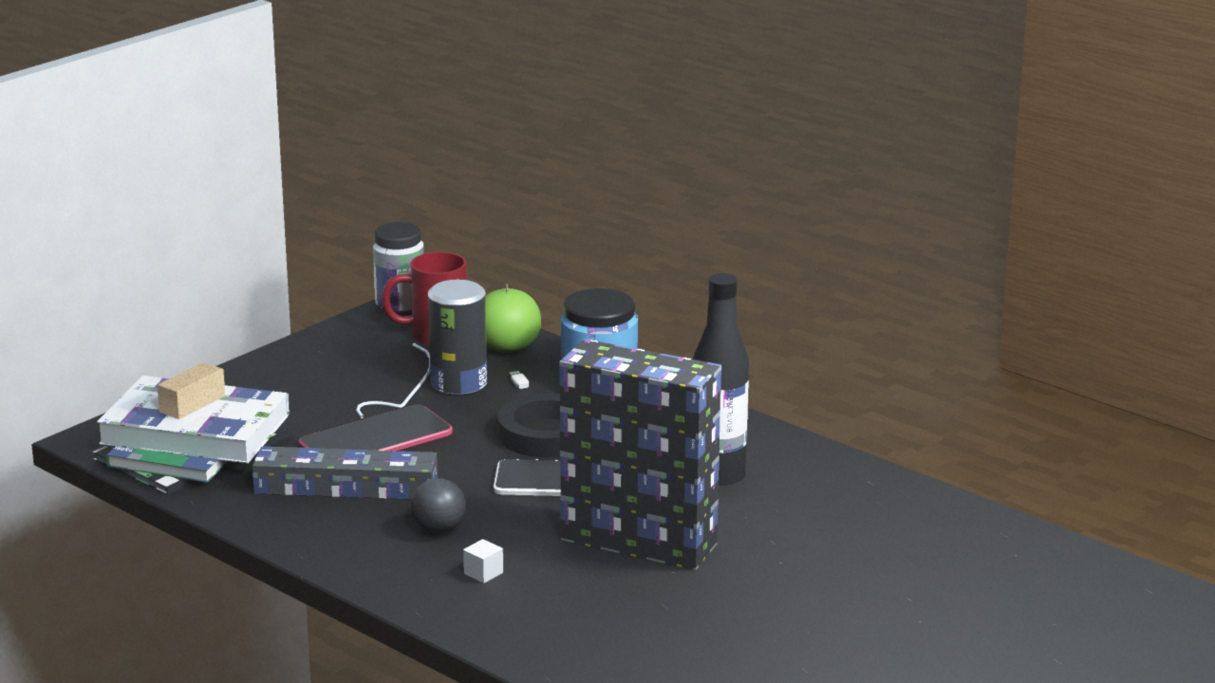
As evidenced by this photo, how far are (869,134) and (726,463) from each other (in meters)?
3.212

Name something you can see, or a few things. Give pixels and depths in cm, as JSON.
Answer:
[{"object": "jar", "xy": [395, 261], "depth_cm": 301.8}, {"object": "can", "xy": [457, 337], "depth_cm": 280.9}]

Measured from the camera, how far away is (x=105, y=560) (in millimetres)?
3237

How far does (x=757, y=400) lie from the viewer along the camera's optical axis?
4.485 m

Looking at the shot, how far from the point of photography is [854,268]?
503.5cm

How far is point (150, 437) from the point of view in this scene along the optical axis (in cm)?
266.3

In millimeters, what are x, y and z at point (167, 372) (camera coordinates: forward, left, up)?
(3225, 579, -41)

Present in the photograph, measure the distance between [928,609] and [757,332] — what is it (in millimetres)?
2350

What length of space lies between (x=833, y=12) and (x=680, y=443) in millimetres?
4318

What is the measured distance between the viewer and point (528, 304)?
292.2 centimetres

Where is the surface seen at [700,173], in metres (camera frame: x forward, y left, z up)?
(5.523, -0.211, 0.379)

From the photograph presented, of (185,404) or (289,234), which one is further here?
(289,234)

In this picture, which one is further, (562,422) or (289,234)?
(289,234)

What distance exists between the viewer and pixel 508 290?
293.5 cm

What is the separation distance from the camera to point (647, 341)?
15.475ft

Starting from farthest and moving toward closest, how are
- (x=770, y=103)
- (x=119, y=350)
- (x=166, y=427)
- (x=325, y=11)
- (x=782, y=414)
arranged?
(x=325, y=11)
(x=770, y=103)
(x=782, y=414)
(x=119, y=350)
(x=166, y=427)

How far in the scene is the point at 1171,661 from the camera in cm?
233.5

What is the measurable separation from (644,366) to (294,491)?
1.430 ft
